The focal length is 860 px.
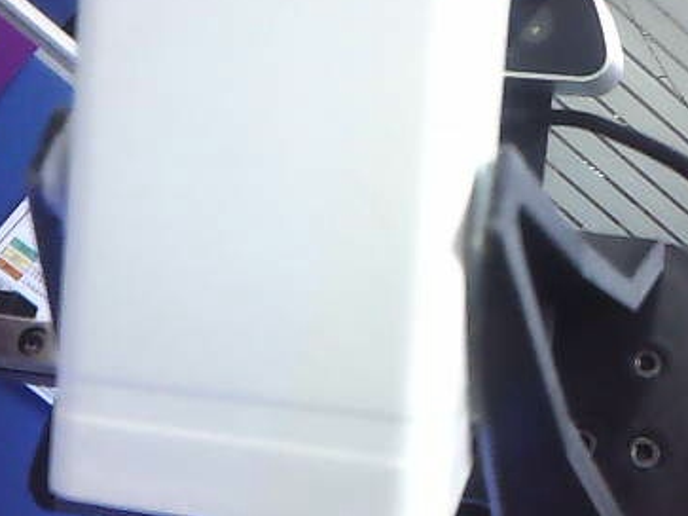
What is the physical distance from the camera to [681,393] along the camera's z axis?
0.461 feet

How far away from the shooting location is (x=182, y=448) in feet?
0.297

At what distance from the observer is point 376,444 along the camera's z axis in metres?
0.086

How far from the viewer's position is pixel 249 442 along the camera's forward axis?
8.9cm

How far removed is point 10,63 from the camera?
1.666ft

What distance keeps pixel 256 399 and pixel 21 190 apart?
478 mm

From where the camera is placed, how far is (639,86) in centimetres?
125.3

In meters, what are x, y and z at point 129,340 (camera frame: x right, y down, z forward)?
(-0.021, 0.008, 0.088)

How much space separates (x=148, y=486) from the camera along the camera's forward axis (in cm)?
9.2

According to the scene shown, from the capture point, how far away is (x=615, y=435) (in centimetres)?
14.1

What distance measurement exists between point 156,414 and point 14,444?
511mm

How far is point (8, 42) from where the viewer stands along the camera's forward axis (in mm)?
505

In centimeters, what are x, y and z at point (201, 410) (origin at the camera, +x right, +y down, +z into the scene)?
(-1.4, 1.5, 9.0)

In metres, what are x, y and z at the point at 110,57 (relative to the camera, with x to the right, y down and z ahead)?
(-0.023, -0.020, 0.087)

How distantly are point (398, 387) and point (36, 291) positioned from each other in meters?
0.491
